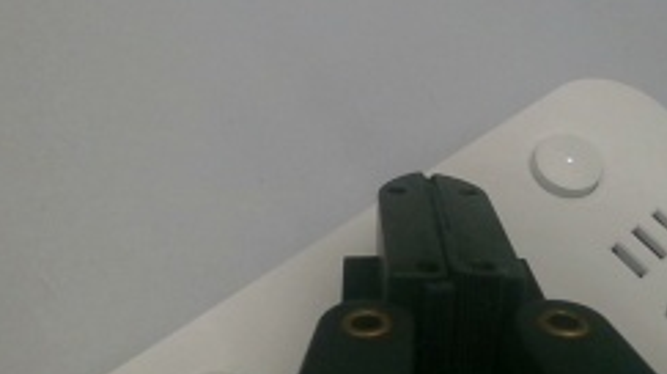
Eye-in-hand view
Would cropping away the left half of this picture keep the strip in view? yes
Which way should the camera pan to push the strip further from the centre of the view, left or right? left
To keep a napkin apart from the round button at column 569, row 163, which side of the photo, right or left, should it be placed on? left
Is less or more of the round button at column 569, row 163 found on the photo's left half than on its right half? less
